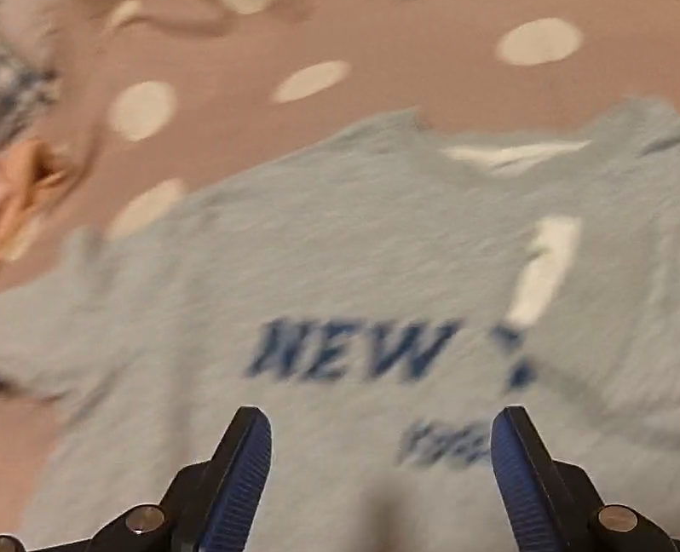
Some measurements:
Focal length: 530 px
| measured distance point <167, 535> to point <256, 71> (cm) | 49.3 |
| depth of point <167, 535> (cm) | 7.4 |
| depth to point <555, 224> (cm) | 23.6 |
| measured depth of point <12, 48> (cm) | 79.3 |
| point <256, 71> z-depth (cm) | 49.7 |
